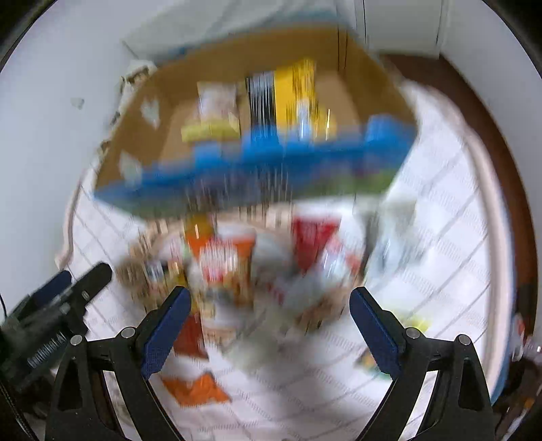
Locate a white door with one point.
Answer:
(400, 26)

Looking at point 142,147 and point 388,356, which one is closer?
point 388,356

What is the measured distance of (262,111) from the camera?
0.242 m

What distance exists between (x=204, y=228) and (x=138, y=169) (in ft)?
0.437

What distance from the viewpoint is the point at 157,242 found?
27.6 centimetres

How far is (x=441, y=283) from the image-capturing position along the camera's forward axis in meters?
0.185

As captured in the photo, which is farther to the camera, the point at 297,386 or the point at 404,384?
the point at 297,386

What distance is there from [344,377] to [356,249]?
170mm

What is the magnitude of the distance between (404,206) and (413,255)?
2.33 inches

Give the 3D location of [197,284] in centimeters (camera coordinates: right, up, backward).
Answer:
(-9.5, -7.5, -26.2)

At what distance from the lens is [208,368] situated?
25.3 centimetres

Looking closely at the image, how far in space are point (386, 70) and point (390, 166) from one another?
10.8 cm

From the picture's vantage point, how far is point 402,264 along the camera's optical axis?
206 mm

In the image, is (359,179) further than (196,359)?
No

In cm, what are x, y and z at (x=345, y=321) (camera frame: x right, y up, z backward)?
(9.0, -10.9, -21.9)

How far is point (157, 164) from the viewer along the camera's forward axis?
0.288m

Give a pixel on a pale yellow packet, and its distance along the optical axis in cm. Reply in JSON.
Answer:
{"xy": [213, 112], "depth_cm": 26.0}

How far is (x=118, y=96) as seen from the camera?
834 mm

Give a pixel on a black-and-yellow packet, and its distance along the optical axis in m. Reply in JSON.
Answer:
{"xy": [288, 98], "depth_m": 0.232}

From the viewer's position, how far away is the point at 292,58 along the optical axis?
25.9cm
